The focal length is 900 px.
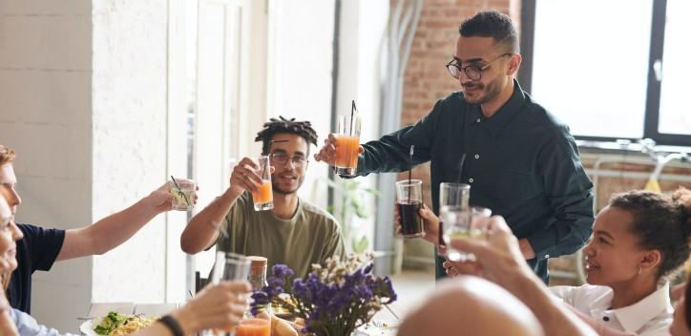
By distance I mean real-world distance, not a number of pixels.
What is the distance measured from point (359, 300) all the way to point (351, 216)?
154 inches

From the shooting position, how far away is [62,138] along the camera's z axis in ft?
12.1

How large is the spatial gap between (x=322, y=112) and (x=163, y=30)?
5.92 feet

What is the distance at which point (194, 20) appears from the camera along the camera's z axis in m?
4.36

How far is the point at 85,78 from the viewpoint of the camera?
362cm

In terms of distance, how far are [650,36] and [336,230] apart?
3.75 metres

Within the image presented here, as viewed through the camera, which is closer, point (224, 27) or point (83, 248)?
point (83, 248)

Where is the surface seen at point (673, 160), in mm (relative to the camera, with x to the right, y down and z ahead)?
(2139, -47, 5859)

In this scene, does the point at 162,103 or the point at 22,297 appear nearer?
the point at 22,297

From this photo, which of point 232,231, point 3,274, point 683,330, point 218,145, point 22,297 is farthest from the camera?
point 218,145

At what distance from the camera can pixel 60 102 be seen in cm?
367

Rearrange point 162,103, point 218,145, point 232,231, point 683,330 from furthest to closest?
1. point 218,145
2. point 162,103
3. point 232,231
4. point 683,330

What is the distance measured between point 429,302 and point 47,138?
2.96 metres

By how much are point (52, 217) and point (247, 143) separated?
59.2 inches

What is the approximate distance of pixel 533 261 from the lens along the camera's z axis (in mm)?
3059

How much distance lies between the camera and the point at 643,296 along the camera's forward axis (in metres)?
2.33

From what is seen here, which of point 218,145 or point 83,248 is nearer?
point 83,248

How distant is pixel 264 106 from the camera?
5.06 meters

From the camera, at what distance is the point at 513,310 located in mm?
1056

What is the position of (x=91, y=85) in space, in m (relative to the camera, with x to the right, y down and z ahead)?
(-1.02, -0.33, 3.61)

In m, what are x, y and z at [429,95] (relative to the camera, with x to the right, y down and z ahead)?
(0.60, -0.52, 6.47)

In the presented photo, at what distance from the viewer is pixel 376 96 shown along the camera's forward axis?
6.25m

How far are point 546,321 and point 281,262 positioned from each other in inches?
64.0
